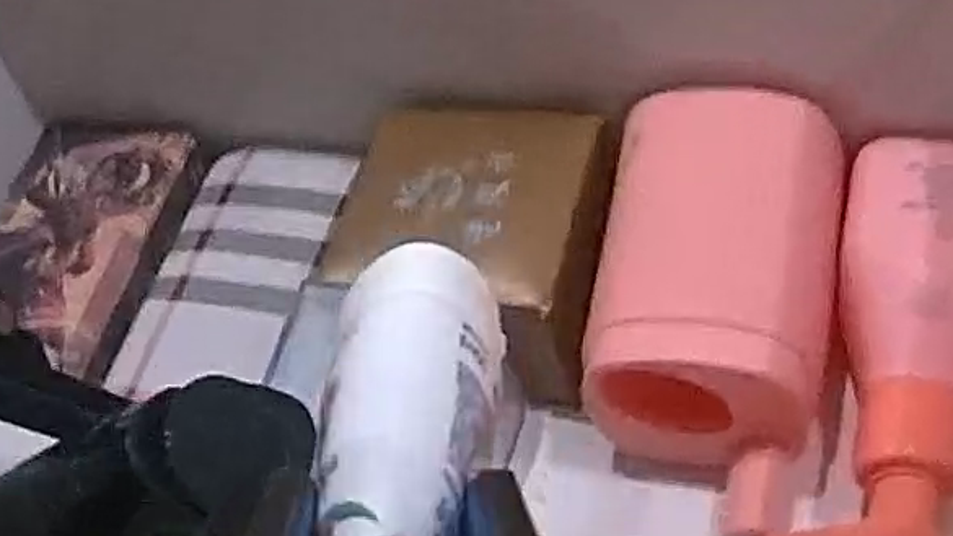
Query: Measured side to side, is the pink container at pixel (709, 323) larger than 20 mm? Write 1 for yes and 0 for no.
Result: 1
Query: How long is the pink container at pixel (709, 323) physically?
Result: Roughly 84 mm.
